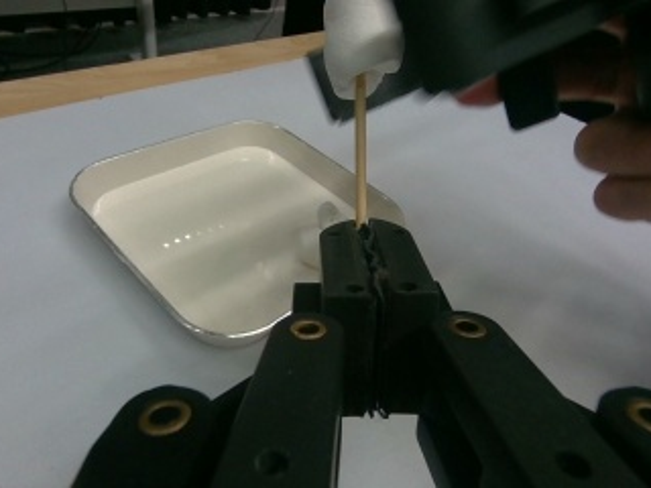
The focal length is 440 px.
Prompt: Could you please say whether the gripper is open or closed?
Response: Closed, around a thin stick.

Prompt: Less than 10cm between the lens and the shallow white tray seen at (x=194, y=234)?
Response: no

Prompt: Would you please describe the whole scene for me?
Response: A black robotic gripper holds a thin wooden stick with a soft white piece at its upper end, above a pale work surface. Behind it is a shallow white tray with a metallic-looking rim, which has a small whitish object in it. At the upper right, part of a person's hand can be seen next to a dark object.

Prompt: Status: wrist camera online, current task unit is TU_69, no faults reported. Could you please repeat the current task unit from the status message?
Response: The current task unit is TU_69.

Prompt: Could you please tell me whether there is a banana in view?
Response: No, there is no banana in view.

